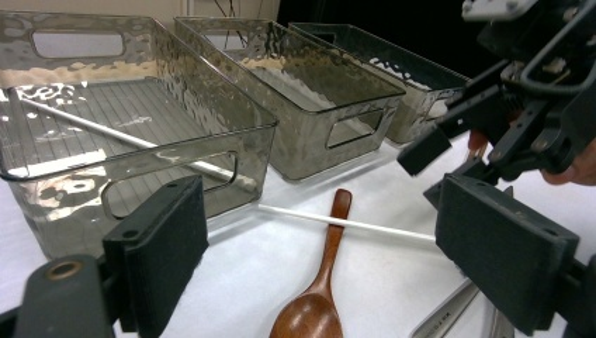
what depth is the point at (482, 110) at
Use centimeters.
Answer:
22.5 centimeters, roughly.
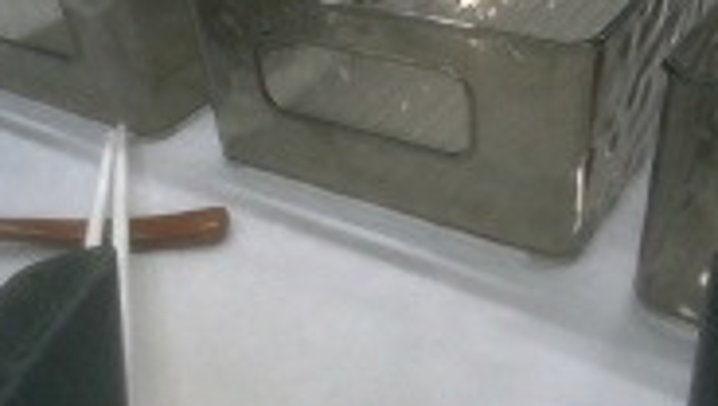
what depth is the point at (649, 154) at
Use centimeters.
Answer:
31.4 centimeters, roughly.
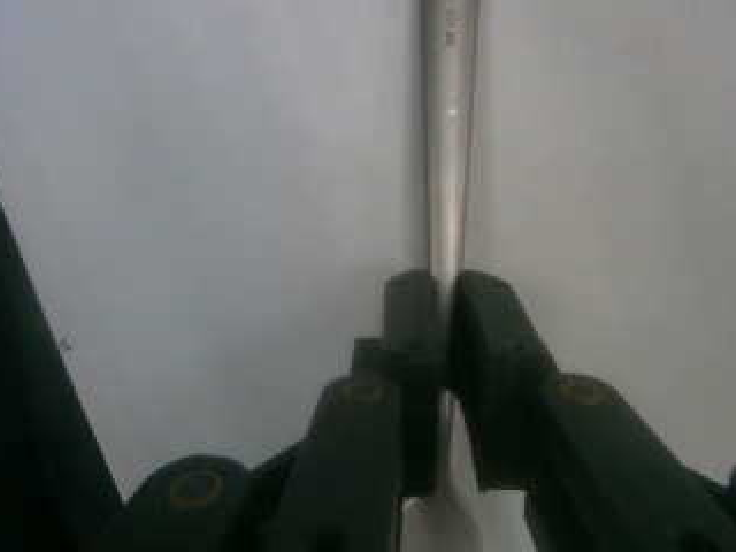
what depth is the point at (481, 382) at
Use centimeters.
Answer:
7.6 centimeters, roughly.
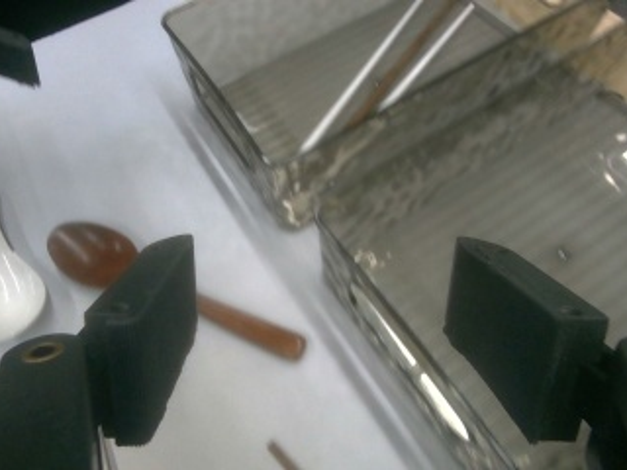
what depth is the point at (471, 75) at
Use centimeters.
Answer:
25.2 centimeters, roughly.
